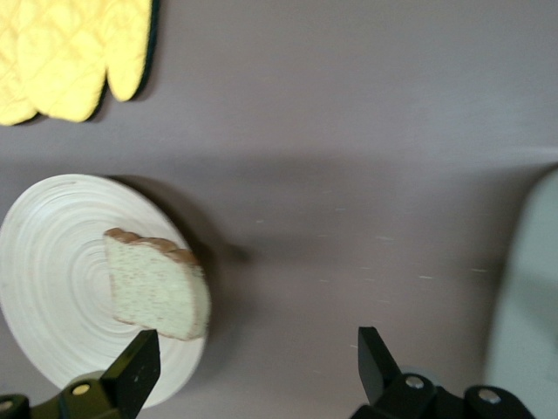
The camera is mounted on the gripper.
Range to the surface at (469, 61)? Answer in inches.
11.6 inches.
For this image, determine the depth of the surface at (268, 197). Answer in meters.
0.368 meters.
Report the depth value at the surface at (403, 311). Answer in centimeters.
35.0 centimeters.
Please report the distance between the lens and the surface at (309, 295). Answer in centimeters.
37.5 centimeters.
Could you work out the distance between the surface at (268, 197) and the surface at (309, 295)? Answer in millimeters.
118 millimeters.
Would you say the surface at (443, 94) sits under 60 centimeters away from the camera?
Yes.
